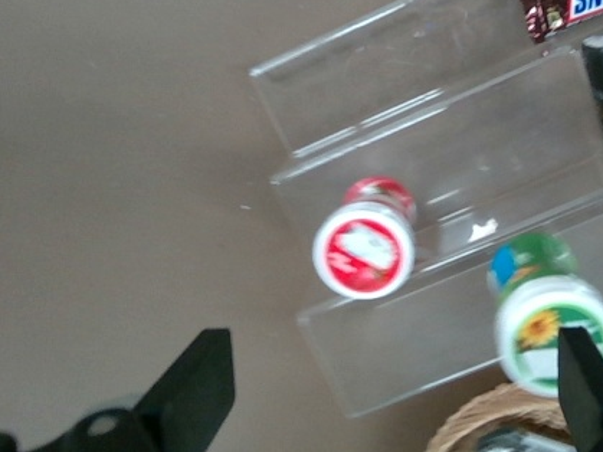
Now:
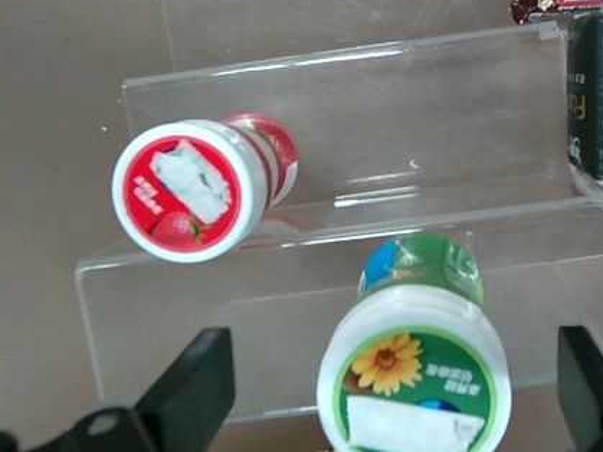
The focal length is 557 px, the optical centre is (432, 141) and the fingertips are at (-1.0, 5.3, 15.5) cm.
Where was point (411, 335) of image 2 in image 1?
[547, 310]
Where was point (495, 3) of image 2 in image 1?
[516, 32]
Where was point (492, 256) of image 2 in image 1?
[574, 236]
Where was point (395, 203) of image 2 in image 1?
[489, 211]
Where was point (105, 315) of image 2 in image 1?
[328, 343]
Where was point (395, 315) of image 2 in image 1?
[533, 302]
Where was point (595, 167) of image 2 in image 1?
out of view
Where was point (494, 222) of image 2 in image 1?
[569, 214]
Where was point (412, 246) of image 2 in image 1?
[520, 248]
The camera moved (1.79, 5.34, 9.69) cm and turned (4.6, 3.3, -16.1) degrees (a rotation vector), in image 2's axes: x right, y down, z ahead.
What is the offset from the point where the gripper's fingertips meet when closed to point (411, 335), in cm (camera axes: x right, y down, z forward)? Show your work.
In image 1: (547, 310)
Lens distortion: small
Without the rotation = (547, 310) rotated by (-4.6, -3.3, 16.1) degrees = (459, 380)
Parallax in x = 459 - 411 = 48 px
Pixels from centre = 459 - 432 = 27 px
Depth = (focal length × move right - pixels from centre × move ahead) / parallax = (557 × 1.79 - 27 × 9.69) / 48 = (997.03 - 261.63) / 48 = 735.4 / 48 = 15.3 cm
Right of the camera = (x - centre x) × depth / focal length = (411 - 432) × 15.3 / 557 = -0.6 cm
Down from the camera = (y - centre y) × depth / focal length = (335 - 141) × 15.3 / 557 = 5.3 cm
Offset = (right, down, depth) - fingertips = (-0.6, 5.3, 15.3) - (-1.0, 5.3, 15.5) = (0.4, 0.0, -0.2) cm
Would closing now pinch that exact spot? yes
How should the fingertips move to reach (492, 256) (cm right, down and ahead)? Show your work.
In image 1: (574, 236)
Lens distortion: small
Without the rotation = (574, 236) rotated by (-4.6, -3.3, 16.1) degrees = (505, 313)
Parallax in y = 313 - 256 = 57 px
Pixels from centre = 313 - 141 = 172 px
Depth = (focal length × move down - pixels from centre × move ahead) / parallax = (557 × 5.34 - 172 × 9.69) / 57 = (2974.38 - 1666.68) / 57 = 1307.7 / 57 = 22.9 cm
Right of the camera = (x - centre x) × depth / focal length = (492 - 432) × 22.9 / 557 = 2.5 cm
Down from the camera = (y - centre y) × depth / focal length = (256 - 141) × 22.9 / 557 = 4.7 cm
Offset = (right, down, depth) - fingertips = (2.5, 4.7, 22.9) - (-1.0, 5.3, 15.5) = (3.5, -0.6, 7.4) cm
Would closing now pinch that exact spot? no
